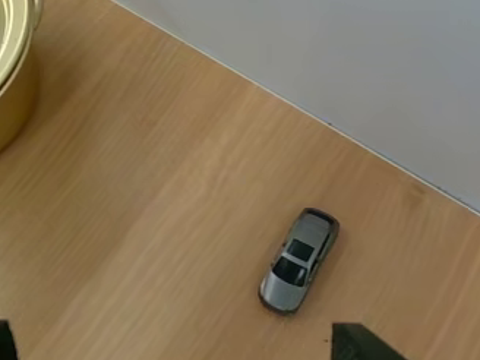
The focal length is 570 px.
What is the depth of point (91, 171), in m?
0.38
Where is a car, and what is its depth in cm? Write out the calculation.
Position in the image: (284, 287)
Edge pixels: (273, 309), (324, 213)
Size in the image = √((324 − 273)² + (309 − 213)²) = 109 px
True size ≈ 6.4 cm
Distance from the camera = focal length × true size ÷ size in the image = 570 × 6.4 ÷ 109 = 33.5 cm
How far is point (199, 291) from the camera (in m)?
0.35
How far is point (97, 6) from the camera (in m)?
0.43
